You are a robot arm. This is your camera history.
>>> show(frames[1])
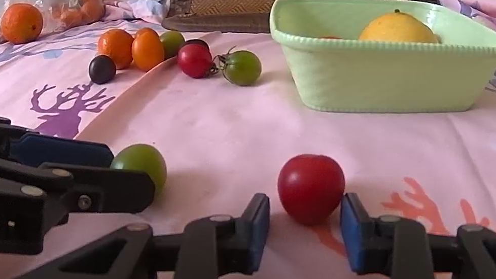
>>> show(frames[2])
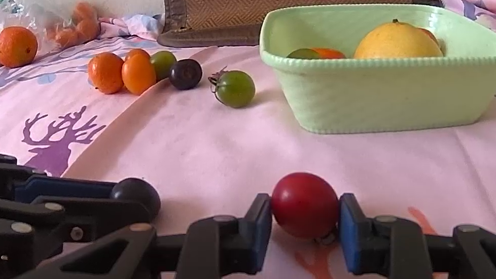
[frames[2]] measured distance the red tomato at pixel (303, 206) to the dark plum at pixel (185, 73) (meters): 0.213
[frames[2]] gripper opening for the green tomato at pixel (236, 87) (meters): 0.032
